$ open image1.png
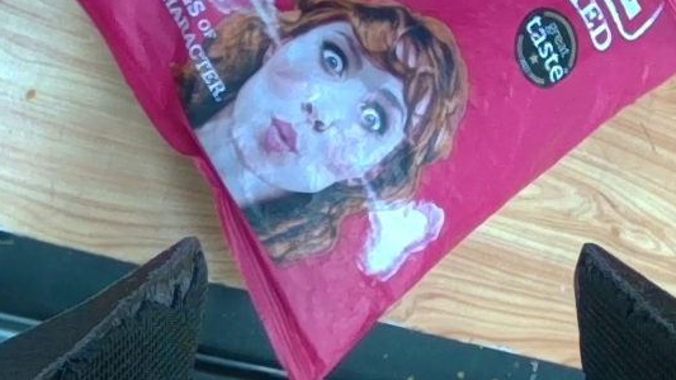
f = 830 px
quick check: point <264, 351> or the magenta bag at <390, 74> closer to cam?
the magenta bag at <390, 74>
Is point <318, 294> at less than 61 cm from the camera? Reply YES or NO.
YES
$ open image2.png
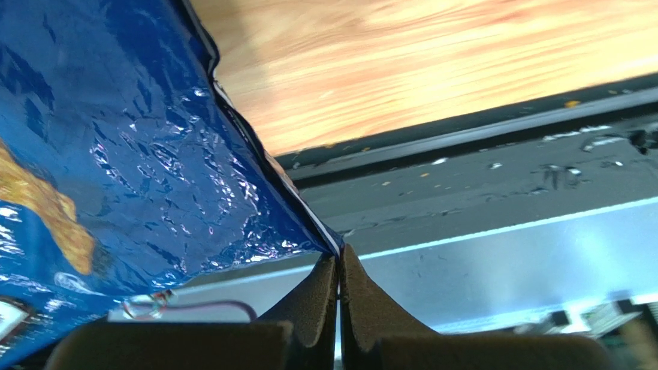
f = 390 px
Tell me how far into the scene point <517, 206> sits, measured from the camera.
31 cm
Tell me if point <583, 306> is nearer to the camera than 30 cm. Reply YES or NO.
NO
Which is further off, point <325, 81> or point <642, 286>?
point <642, 286>
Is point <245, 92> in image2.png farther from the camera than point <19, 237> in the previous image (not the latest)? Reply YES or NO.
NO
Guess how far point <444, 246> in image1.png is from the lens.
34 cm
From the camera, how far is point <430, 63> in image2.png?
19 cm
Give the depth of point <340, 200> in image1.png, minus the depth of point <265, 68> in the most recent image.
13 cm
